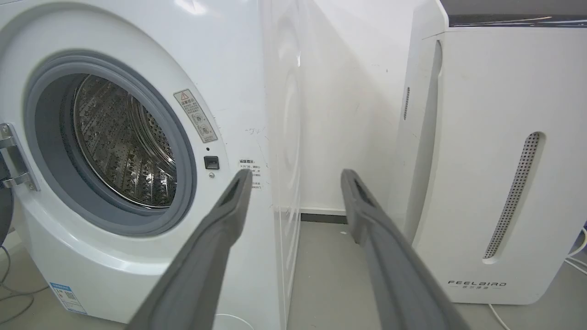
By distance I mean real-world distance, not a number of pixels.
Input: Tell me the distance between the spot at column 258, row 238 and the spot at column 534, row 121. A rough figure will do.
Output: 542 millimetres
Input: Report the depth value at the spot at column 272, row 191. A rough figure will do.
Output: 343 millimetres
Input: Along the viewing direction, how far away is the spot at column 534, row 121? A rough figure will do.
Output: 398 millimetres
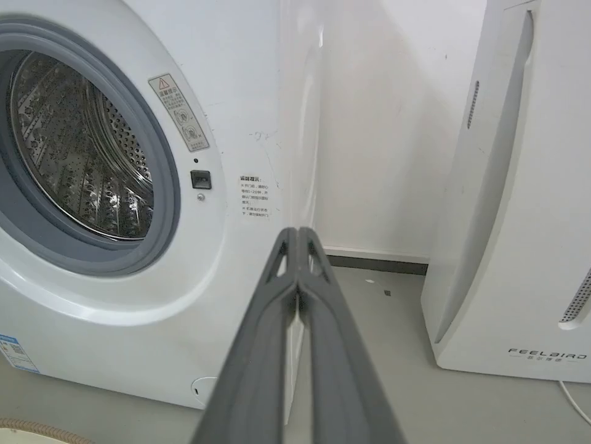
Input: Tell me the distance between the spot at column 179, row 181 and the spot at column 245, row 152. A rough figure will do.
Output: 104 millimetres
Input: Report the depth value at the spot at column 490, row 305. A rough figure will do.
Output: 532 millimetres
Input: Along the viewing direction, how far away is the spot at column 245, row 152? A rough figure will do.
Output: 302 millimetres
